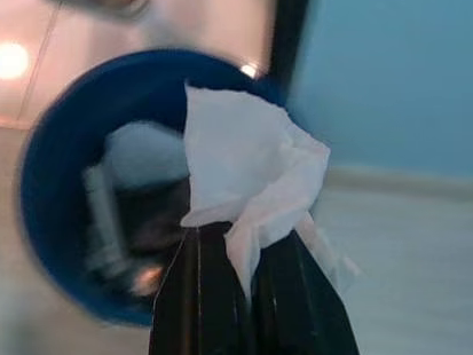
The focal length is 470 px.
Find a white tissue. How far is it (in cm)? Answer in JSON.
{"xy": [255, 165], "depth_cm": 9.4}
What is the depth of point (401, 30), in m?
0.37
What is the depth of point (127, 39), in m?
0.85
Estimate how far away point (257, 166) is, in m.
0.09
